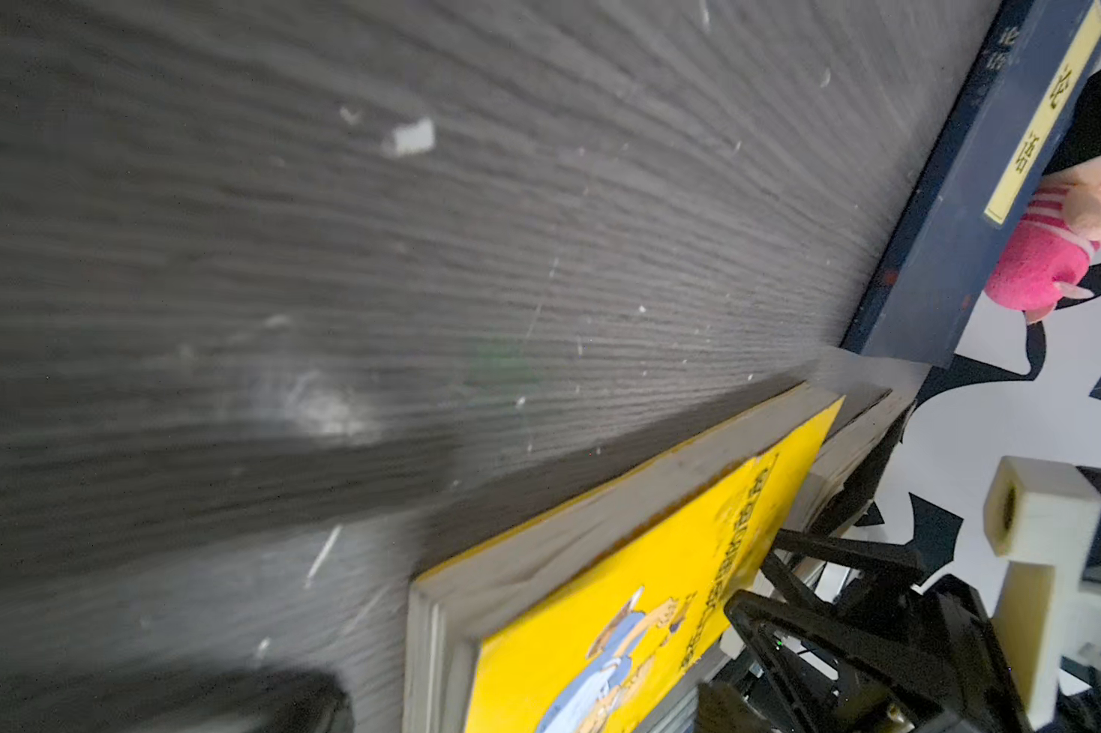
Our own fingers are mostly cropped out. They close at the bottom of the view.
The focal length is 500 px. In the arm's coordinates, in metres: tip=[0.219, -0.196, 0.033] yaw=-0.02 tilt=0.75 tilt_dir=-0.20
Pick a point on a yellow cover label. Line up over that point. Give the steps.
Yellow cover label: at (1073, 64)
Where the gripper would land: (493, 696)
Error right in the picture ~ 0.378 m
Error up in the picture ~ 0.099 m
Picture right, in the arm's axes = (cos(yaw), sin(yaw)) = (cos(-0.02), sin(-0.02)) = (1.000, -0.020)
Picture up, in the arm's axes = (-sin(yaw), cos(yaw)) = (0.020, 1.000)
Move = error right * picture right + error up * picture up = 0.378 * (1.000, -0.020) + 0.099 * (0.020, 1.000) = (0.380, 0.091) m
Target = tip + move = (0.219, -0.196) + (0.380, 0.091) = (0.599, -0.105) m
Distance to move = sqrt(0.380**2 + 0.091**2) = 0.391 m
Already lined up (within 0.02 m)? 0.391 >= 0.02, so no
